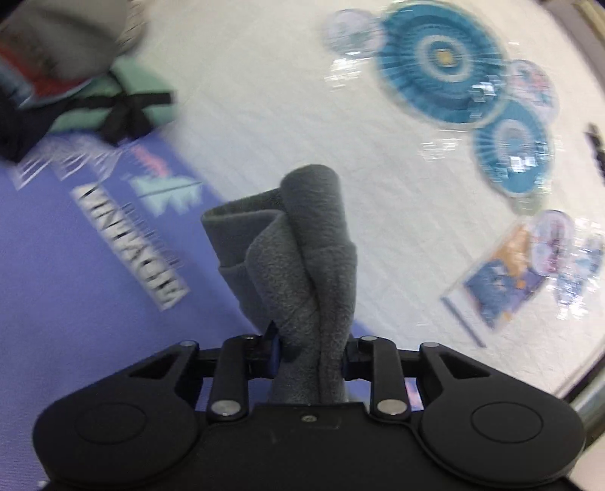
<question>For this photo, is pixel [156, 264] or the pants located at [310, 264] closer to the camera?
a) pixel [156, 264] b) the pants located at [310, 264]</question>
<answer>b</answer>
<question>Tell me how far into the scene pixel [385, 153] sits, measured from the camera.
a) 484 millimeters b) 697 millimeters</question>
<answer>a</answer>
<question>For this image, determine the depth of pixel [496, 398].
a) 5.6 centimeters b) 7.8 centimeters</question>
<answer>a</answer>
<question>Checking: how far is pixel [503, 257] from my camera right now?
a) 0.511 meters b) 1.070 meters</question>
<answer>a</answer>
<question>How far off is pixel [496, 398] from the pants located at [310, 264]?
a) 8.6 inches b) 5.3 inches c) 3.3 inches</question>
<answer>c</answer>
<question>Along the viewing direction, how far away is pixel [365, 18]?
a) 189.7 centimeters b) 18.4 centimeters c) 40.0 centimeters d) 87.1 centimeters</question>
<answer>c</answer>
